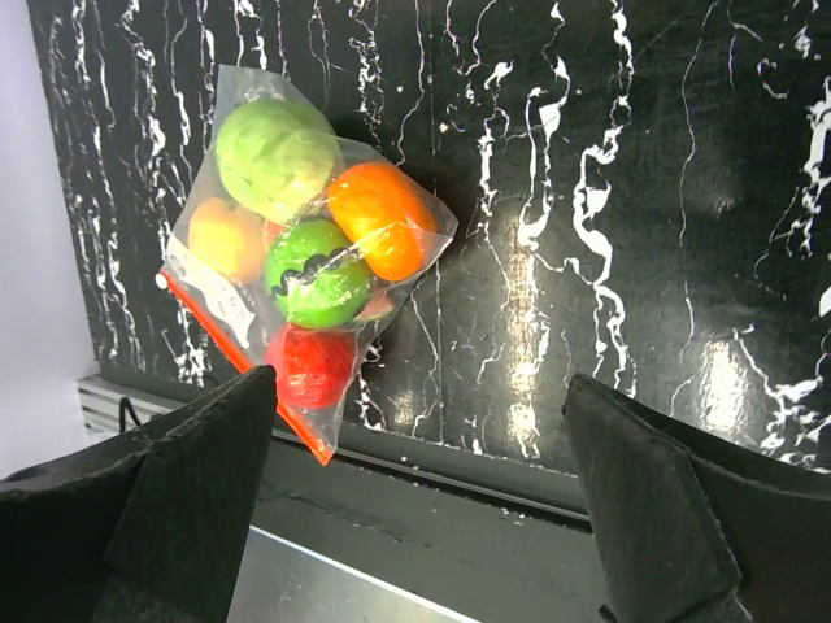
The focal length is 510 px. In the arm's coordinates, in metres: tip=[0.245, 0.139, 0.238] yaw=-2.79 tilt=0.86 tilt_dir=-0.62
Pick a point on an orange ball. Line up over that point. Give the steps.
Orange ball: at (377, 207)
Going straight down, the gripper lands at: (606, 288)
Gap right in the picture: about -0.131 m
Gap up in the picture: about 0.055 m
Picture right, in the arm's axes = (cos(yaw), sin(yaw)) = (cos(-2.79), sin(-2.79)) = (-0.939, -0.344)
Picture up, in the arm's axes = (-sin(yaw), cos(yaw)) = (0.344, -0.939)
Move = gap right * picture right + gap up * picture up = -0.131 * (-0.939, -0.344) + 0.055 * (0.344, -0.939) = (0.142, -0.007) m
New position = tip + move = (0.245, 0.139) + (0.142, -0.007) = (0.387, 0.132) m
Distance to move = sqrt(0.142^2 + (-0.007)^2) = 0.142 m
Lined up already (within 0.02 m)? 0.142 >= 0.02, so no
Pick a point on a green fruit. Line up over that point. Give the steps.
Green fruit: at (318, 284)
Going straight down, the gripper lands at: (606, 288)
Gap right in the picture: about -0.167 m
Gap up in the picture: about 0.003 m
Picture right, in the arm's axes = (cos(yaw), sin(yaw)) = (cos(-2.79), sin(-2.79)) = (-0.939, -0.344)
Picture up, in the arm's axes = (-sin(yaw), cos(yaw)) = (0.344, -0.939)
Move = gap right * picture right + gap up * picture up = -0.167 * (-0.939, -0.344) + 0.003 * (0.344, -0.939) = (0.158, 0.055) m
New position = tip + move = (0.245, 0.139) + (0.158, 0.055) = (0.403, 0.194) m
Distance to move = sqrt(0.158^2 + 0.055^2) = 0.167 m
Lined up already (within 0.02 m)? 0.167 >= 0.02, so no
